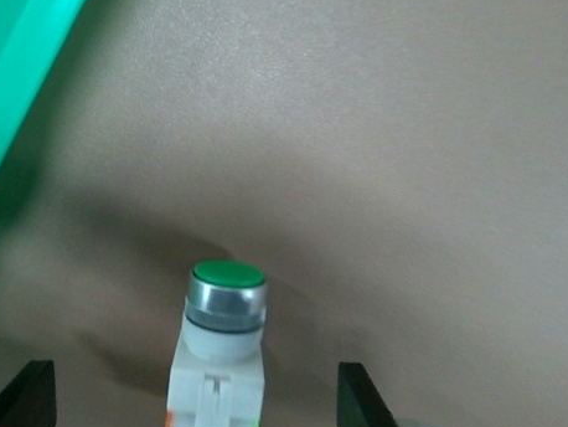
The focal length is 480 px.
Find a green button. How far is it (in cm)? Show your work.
Pixel: (228, 273)
Opposite edges: (193, 269), (265, 278)
Size in the image = √((265 − 193)² + (278 − 269)²) = 73 px
True size ≈ 2.4 cm
Depth = focal length × true size / size in the image = 480 × 2.4 / 73 = 15.8 cm
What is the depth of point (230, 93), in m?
0.168
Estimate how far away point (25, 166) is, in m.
0.172
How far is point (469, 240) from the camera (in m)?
0.177
